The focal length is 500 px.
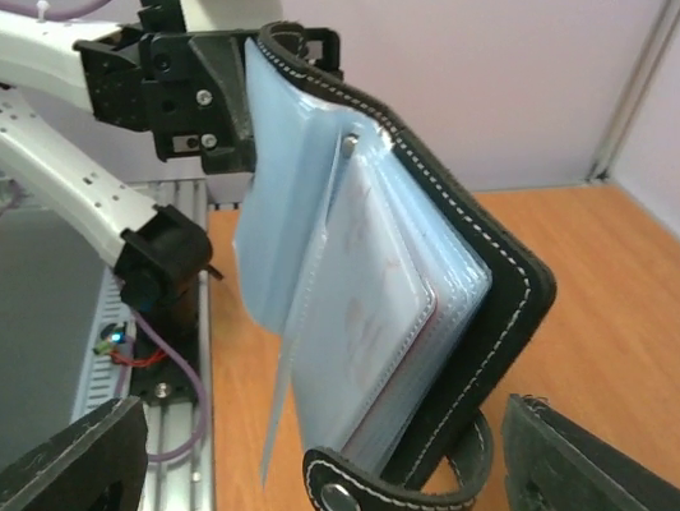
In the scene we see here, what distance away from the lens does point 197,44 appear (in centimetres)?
21.6

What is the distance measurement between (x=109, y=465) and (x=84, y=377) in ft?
1.623

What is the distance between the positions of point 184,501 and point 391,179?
1.333 ft

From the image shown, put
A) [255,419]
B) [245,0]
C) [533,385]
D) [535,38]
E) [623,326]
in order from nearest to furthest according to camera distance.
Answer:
[245,0] < [255,419] < [533,385] < [623,326] < [535,38]

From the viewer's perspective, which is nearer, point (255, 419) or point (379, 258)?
point (379, 258)

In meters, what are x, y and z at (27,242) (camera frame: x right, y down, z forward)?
(-0.424, -0.018, 0.659)

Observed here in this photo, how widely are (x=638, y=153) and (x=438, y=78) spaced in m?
0.391

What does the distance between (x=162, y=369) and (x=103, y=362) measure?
0.220 feet

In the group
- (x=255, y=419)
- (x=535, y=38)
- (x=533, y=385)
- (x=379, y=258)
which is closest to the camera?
(x=379, y=258)

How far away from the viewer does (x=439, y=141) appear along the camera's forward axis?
0.848 m

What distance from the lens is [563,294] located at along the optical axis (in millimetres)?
671

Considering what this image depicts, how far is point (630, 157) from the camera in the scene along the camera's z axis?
0.897m

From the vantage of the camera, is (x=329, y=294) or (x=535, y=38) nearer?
(x=329, y=294)

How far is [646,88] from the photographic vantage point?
2.764ft

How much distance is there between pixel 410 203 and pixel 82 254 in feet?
2.083

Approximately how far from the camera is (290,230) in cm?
15.9

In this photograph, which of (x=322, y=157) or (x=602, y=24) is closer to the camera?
(x=322, y=157)

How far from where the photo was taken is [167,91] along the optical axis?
238 millimetres

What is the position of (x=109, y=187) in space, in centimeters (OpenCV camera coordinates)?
(-22.0, -6.5, 46.7)

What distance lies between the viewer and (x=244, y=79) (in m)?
0.206

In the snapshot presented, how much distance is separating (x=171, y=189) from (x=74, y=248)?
0.588ft

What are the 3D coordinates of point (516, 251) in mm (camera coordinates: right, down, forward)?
(36, -1, 104)

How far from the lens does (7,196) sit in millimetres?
718
